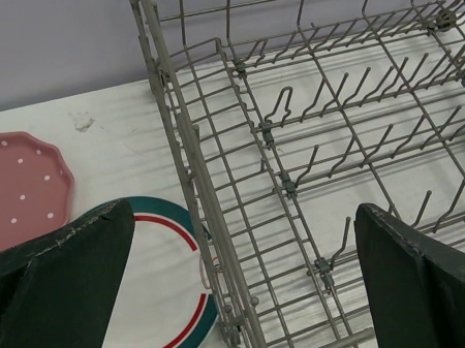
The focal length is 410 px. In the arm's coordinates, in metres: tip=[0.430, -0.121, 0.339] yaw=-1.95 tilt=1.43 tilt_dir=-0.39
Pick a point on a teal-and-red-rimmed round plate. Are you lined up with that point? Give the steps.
Teal-and-red-rimmed round plate: at (164, 311)
Where the gripper would land if it went straight down: (233, 296)
Offset right in the picture ≈ -0.069 m
Offset up in the picture ≈ 0.025 m, after correcting for the viewing angle (in raw pixels, the point is below the landing spot)
Picture right, in the arm's axes = (cos(yaw), sin(yaw)) = (cos(-1.95), sin(-1.95)) = (-0.370, -0.929)
Picture up, in the arm's axes = (-sin(yaw), cos(yaw)) = (0.929, -0.370)
Move = offset right × picture right + offset up × picture up = -0.069 × (-0.370, -0.929) + 0.025 × (0.929, -0.370) = (0.049, 0.055) m
New position = tip + move = (0.430, -0.121) + (0.049, 0.055) = (0.479, -0.066) m
Distance to move = √(0.049² + 0.055²) = 0.074 m
Lined up (within 0.02 m)? 0.074 ≥ 0.02, so no
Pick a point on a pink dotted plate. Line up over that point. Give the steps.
Pink dotted plate: at (3, 186)
Where the gripper would land if it went straight down: (233, 296)
Offset right in the picture ≈ -0.278 m
Offset up in the picture ≈ 0.163 m
Picture right, in the arm's axes = (cos(yaw), sin(yaw)) = (cos(-1.95), sin(-1.95)) = (-0.370, -0.929)
Picture up, in the arm's axes = (-sin(yaw), cos(yaw)) = (0.929, -0.370)
Move = offset right × picture right + offset up × picture up = -0.278 × (-0.370, -0.929) + 0.163 × (0.929, -0.370) = (0.254, 0.198) m
New position = tip + move = (0.430, -0.121) + (0.254, 0.198) = (0.684, 0.077) m
Distance to move = √(0.254² + 0.198²) = 0.322 m
Lined up before the move (within 0.02 m)? 0.322 ≥ 0.02, so no
